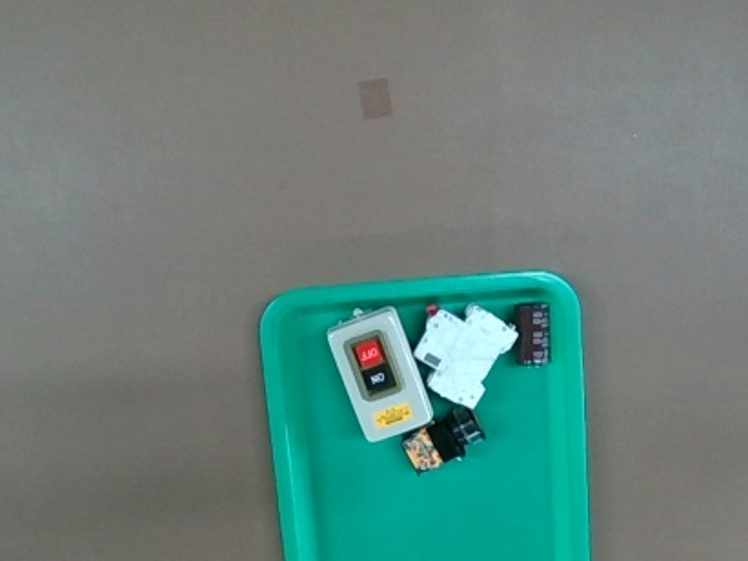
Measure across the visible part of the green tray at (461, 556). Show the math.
Actual span: about 26.5 cm
Opposite edges: (277, 476), (586, 455)
Span in pixels = sqrt((586 - 277)^2 + (476 - 455)^2) = 310 px
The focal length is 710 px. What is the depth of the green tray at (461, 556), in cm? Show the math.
Depth = focal length * actual span / span in pixels = 710 * 26.5 / 310 = 60.7 cm
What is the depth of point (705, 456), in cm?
62.6
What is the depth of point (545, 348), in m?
0.59
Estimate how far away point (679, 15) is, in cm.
56.6
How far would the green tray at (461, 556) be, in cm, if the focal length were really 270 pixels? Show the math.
Depth = focal length * actual span / span in pixels = 270 * 26.5 / 310 = 23.1 cm
